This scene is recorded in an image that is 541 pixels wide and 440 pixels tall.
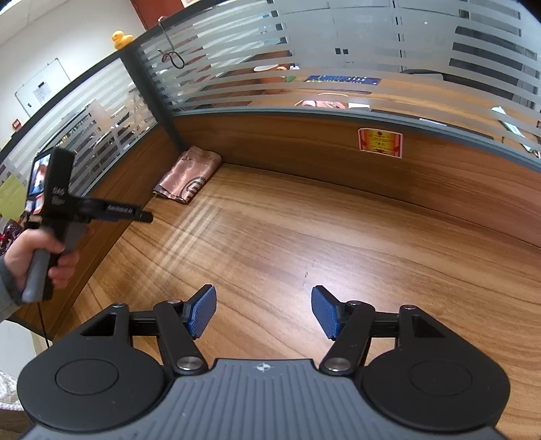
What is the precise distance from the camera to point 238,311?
33.3 cm

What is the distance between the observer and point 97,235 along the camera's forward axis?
0.463 metres

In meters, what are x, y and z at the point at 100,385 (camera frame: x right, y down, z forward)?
(-0.038, 0.036, 0.041)

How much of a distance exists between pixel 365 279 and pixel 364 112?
0.220m

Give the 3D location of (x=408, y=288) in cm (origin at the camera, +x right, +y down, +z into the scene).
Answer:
(18.3, 7.4, 27.7)

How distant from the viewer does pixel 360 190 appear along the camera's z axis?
39.3cm

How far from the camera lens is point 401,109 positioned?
0.833 feet

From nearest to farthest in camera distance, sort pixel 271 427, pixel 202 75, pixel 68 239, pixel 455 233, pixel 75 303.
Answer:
1. pixel 271 427
2. pixel 68 239
3. pixel 455 233
4. pixel 202 75
5. pixel 75 303

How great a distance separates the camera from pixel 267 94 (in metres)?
0.352

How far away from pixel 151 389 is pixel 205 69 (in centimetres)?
45.2

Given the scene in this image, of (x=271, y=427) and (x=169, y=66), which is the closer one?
(x=271, y=427)

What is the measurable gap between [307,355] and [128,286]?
348mm

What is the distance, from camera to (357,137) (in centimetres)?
32.0

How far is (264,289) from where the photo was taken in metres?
0.342

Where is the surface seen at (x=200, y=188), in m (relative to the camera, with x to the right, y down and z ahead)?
(-0.139, -0.089, 0.527)

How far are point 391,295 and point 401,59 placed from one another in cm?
28.2

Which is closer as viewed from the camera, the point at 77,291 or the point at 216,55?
the point at 216,55

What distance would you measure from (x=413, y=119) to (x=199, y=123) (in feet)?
1.345

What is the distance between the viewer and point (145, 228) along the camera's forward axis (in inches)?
19.87

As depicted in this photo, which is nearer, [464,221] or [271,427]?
[271,427]

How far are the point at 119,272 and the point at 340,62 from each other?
1.731 ft

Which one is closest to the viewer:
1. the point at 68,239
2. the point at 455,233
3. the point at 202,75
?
the point at 68,239

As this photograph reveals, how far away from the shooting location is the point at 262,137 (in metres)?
0.428
